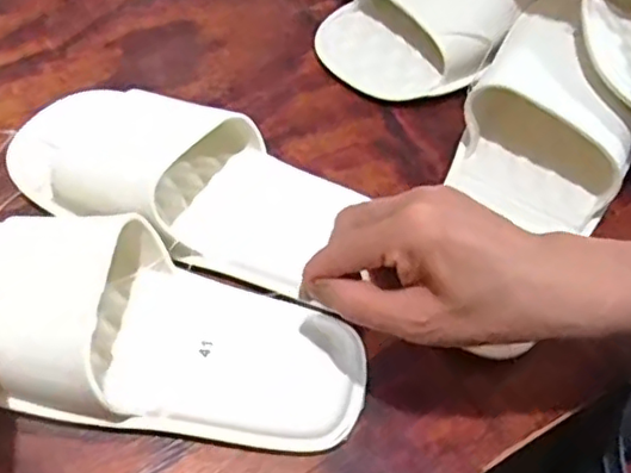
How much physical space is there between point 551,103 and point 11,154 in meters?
0.329

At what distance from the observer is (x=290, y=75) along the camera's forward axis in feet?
1.690

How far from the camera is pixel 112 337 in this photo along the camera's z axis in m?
0.381

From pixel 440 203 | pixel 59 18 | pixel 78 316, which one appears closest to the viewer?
pixel 440 203

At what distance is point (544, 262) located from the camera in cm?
31.0

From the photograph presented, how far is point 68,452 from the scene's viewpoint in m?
0.360

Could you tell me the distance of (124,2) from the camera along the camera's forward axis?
0.538 metres

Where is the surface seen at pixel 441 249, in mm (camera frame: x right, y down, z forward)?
(54, 6, 298)

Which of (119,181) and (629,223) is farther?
(629,223)

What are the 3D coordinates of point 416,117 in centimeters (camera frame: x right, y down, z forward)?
(7.1, -8.3, 49.6)

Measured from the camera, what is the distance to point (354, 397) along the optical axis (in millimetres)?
378

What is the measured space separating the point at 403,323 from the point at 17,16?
0.389m

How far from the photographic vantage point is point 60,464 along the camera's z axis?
357 mm

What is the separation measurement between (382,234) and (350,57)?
0.248m

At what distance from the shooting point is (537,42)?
1.532ft

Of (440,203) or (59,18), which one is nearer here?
(440,203)

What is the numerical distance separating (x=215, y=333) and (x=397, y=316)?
0.379 ft

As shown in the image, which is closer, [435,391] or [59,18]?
[435,391]

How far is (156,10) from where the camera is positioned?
535 millimetres

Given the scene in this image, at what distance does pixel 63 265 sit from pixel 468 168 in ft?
0.834

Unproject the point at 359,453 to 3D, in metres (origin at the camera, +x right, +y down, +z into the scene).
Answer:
(0.023, 0.113, 0.365)

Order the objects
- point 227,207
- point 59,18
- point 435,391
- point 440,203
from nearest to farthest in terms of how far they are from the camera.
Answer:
point 440,203 < point 435,391 < point 227,207 < point 59,18

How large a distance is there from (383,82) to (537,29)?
0.362 ft
